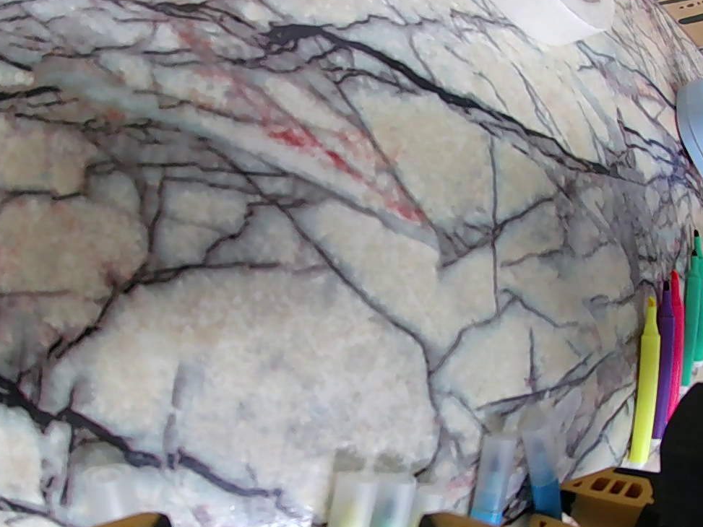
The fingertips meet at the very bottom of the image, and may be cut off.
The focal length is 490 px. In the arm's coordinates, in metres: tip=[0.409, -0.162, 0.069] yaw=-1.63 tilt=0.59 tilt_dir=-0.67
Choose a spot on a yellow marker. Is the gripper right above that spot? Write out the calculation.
Yellow marker: at (356, 491)
Going straight down, the gripper lands at: (203, 443)
Error right in the picture ≈ 0.052 m
Error up in the picture ≈ -0.023 m
Picture right, in the arm's axes = (cos(yaw), sin(yaw)) = (cos(-1.63), sin(-1.63)) = (-0.059, -0.998)
Picture up, in the arm's axes = (-sin(yaw), cos(yaw)) = (0.998, -0.059)
Move = error right · picture right + error up · picture up = 0.052 · (-0.059, -0.998) + (-0.023) · (0.998, -0.059) = (-0.026, -0.051) m
New position = tip + move = (0.409, -0.162) + (-0.026, -0.051) = (0.383, -0.213) m
Distance to move = √((-0.026)² + (-0.051)²) = 0.057 m
Lined up (within 0.02 m)? 0.057 ≥ 0.02, so no
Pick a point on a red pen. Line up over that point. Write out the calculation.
Red pen: at (674, 278)
Going straight down, the gripper lands at: (203, 443)
Error right in the picture ≈ 0.341 m
Error up in the picture ≈ 0.061 m
Picture right, in the arm's axes = (cos(yaw), sin(yaw)) = (cos(-1.63), sin(-1.63)) = (-0.059, -0.998)
Picture up, in the arm's axes = (-sin(yaw), cos(yaw)) = (0.998, -0.059)
Move = error right · picture right + error up · picture up = 0.341 · (-0.059, -0.998) + 0.061 · (0.998, -0.059) = (0.041, -0.344) m
New position = tip + move = (0.409, -0.162) + (0.041, -0.344) = (0.450, -0.506) m
Distance to move = √(0.041² + (-0.344)²) = 0.346 m
Lined up before moving (within 0.02 m)? 0.346 ≥ 0.02, so no
